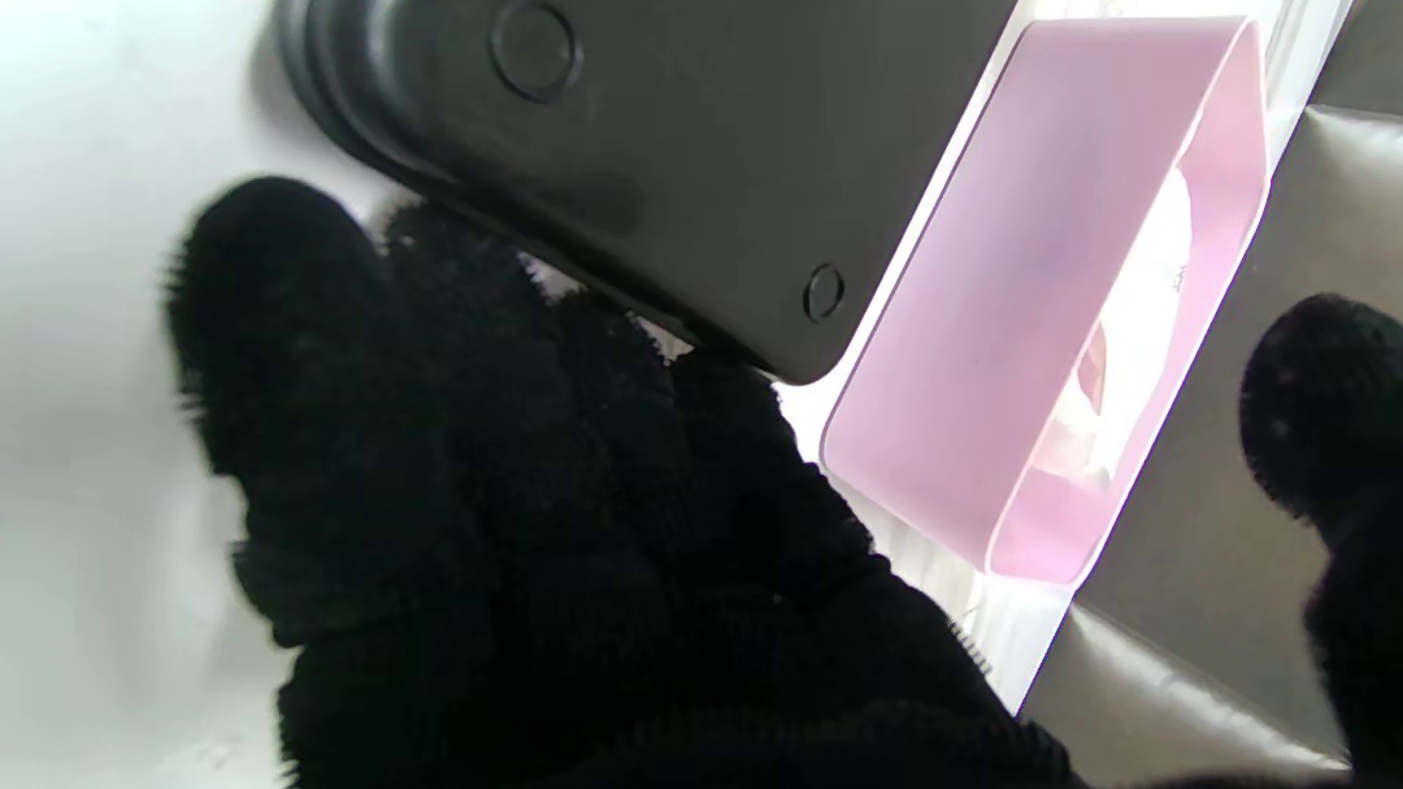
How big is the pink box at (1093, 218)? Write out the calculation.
Physical span ≈ 15.3 cm
Edge pixels: (938, 539), (1191, 19)
Span in the image = √((1191 − 938)² + (539 − 19)²) = 578 px
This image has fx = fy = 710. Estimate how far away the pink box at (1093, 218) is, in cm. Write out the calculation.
Depth = focal length × physical span / span in the image = 710 × 15.3 / 578 = 18.8 cm
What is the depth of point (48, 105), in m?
0.082
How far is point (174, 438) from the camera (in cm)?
10.2
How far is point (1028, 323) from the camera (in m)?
0.185
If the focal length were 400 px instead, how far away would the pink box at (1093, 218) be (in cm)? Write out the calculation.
Depth = focal length × physical span / span in the image = 400 × 15.3 / 578 = 10.6 cm
